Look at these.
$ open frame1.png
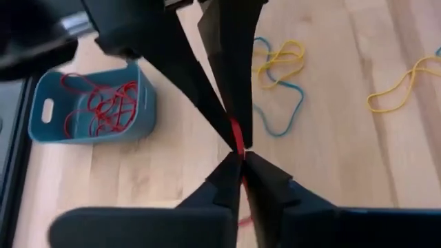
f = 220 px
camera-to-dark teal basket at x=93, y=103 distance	34.0 cm
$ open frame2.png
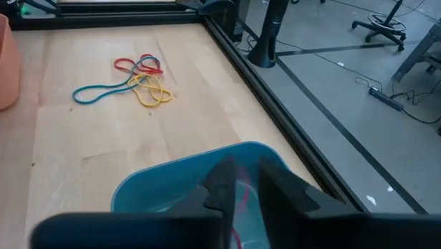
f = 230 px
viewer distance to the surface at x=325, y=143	154.1 cm
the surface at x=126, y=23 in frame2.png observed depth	47.7 cm
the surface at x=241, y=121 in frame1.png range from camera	11.1 cm
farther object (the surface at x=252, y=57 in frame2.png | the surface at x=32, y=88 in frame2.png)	The surface at x=252, y=57 in frame2.png
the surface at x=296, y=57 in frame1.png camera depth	29.7 cm
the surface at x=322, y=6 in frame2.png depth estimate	356.4 cm
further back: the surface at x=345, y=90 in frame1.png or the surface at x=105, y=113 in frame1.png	The surface at x=105, y=113 in frame1.png
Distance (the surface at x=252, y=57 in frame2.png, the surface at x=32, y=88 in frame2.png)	198.2 cm
